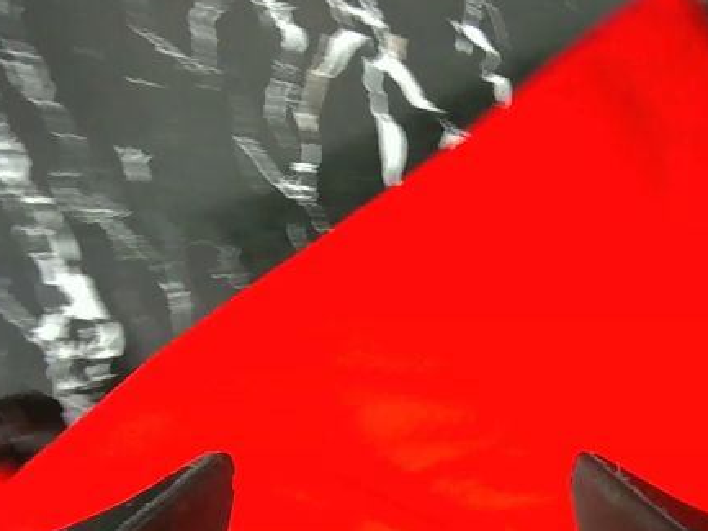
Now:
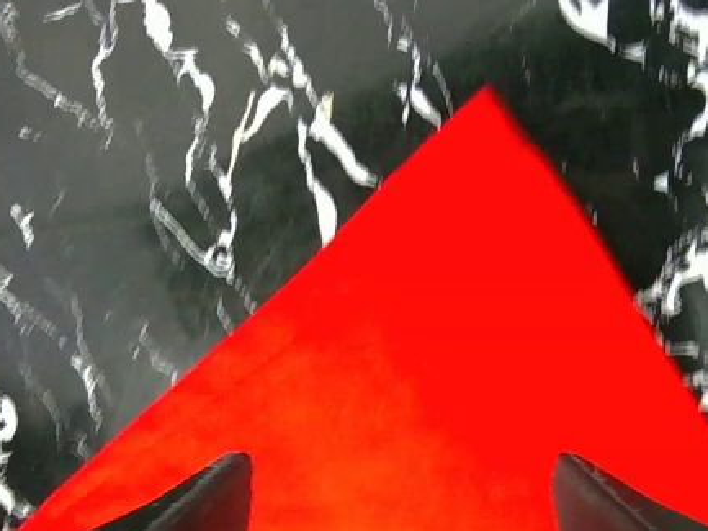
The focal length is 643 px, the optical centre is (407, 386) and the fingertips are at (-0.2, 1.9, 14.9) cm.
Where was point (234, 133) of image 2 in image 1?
[306, 70]
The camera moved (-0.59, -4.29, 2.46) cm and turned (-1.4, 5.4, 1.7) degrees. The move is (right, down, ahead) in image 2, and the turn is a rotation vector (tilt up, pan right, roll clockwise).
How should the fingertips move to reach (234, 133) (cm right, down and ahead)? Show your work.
Same point in image 1: (306, 70)
Lens distortion: small
With the camera's turn undone = (306, 70) rotated by (1.4, -5.4, -1.7) degrees = (231, 48)
Parallax in y = 48 − 133 = -85 px
Pixels from centre = 48 − 386 = -338 px
Depth = (focal length × move down − pixels from centre × move ahead) / parallax = (643 × (-4.29) − (-338) × 2.46) / (-85) = (-2758.47 − (-831.48)) / (-85) = -1926.99 / (-85) = 22.7 cm
Right of the camera = (x − centre x) × depth / focal length = (234 − 407) × 22.7 / 643 = -6.1 cm
Down from the camera = (y − centre y) × depth / focal length = (133 − 386) × 22.7 / 643 = -8.9 cm
Offset = (right, down, depth) − fingertips = (-6.1, -8.9, 22.7) − (-0.2, 1.9, 14.9) = (-5.9, -10.8, 7.8) cm
Between the fingers? no
